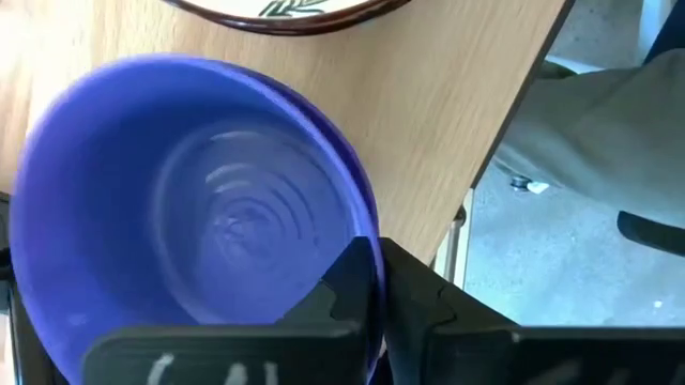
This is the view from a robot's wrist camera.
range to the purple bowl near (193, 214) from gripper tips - 8.4 cm.
